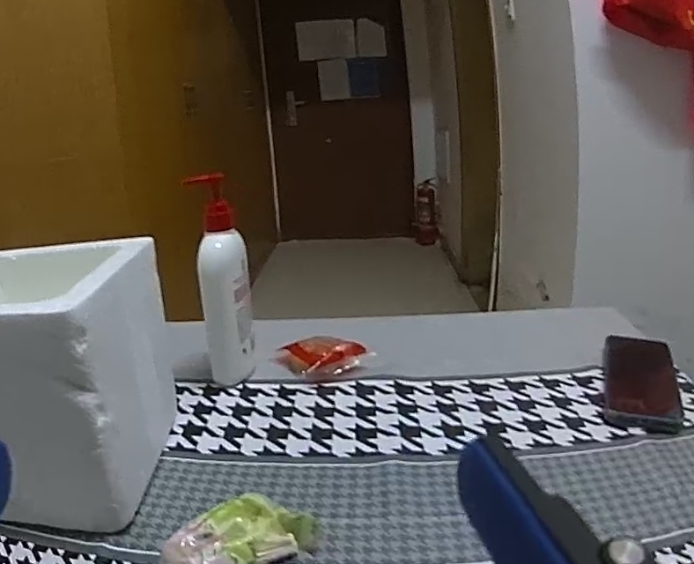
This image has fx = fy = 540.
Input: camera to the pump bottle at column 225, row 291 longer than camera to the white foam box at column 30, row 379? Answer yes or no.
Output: yes
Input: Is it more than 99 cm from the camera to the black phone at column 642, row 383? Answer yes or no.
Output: no
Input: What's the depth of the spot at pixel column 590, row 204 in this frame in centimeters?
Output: about 135.0 cm
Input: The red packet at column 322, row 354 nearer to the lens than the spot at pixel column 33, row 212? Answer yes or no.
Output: yes
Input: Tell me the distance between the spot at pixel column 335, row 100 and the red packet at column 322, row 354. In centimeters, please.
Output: about 358.1 cm
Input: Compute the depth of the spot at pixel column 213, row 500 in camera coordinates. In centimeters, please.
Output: about 34.8 cm
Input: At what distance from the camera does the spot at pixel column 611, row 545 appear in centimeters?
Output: about 7.3 cm
